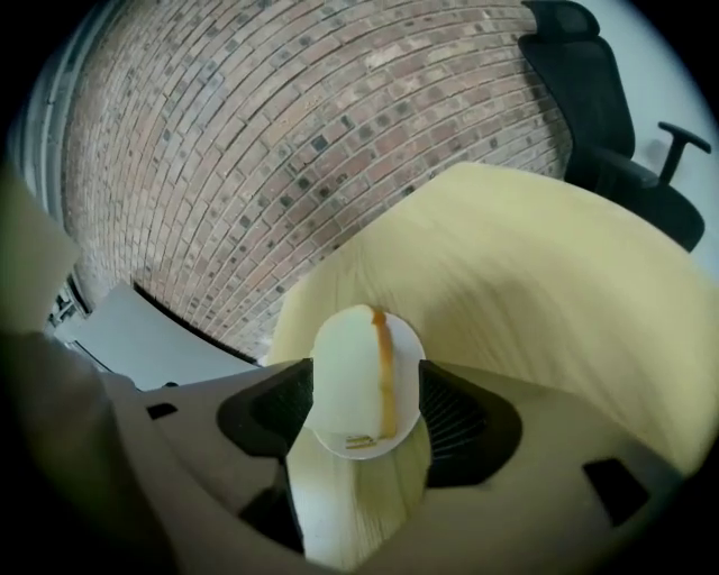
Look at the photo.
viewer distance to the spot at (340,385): 7.1 inches
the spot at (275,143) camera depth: 16.0 inches
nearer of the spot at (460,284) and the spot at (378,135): the spot at (460,284)
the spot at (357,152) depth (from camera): 18.0 inches
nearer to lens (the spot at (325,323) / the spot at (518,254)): the spot at (518,254)
